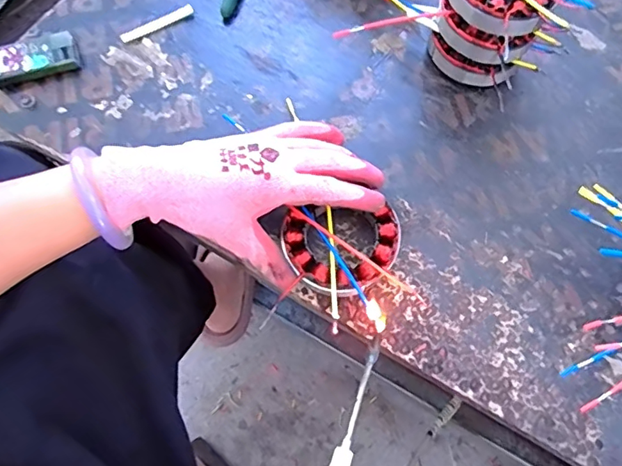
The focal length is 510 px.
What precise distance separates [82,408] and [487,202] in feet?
1.15

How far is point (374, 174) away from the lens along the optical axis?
38.1 cm

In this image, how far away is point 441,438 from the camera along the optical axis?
33.69 inches

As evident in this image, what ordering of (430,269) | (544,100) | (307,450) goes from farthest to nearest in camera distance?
(307,450), (544,100), (430,269)

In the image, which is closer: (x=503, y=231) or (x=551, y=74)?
(x=503, y=231)

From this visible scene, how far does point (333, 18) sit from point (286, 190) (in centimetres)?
22.5

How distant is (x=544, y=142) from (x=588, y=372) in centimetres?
19.7

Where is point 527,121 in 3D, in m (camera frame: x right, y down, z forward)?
(0.196, -0.101, 0.433)

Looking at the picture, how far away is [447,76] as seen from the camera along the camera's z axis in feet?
1.47

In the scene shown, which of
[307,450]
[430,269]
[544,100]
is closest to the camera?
[430,269]

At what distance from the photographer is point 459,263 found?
1.298ft

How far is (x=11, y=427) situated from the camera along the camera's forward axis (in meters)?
0.38

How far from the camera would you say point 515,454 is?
0.70m

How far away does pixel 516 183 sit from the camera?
0.41 metres

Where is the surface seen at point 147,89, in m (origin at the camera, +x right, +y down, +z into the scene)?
(-0.138, -0.124, 0.458)

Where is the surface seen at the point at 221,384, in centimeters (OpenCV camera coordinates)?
(-15.1, 26.6, 92.9)

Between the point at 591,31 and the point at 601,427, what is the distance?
365 millimetres

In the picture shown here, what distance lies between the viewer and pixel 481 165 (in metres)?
0.42

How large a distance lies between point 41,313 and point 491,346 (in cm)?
32.2

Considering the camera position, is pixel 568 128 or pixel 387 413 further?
pixel 387 413

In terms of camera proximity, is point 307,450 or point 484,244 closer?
point 484,244

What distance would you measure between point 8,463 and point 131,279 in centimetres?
14.4

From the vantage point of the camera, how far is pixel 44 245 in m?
0.34
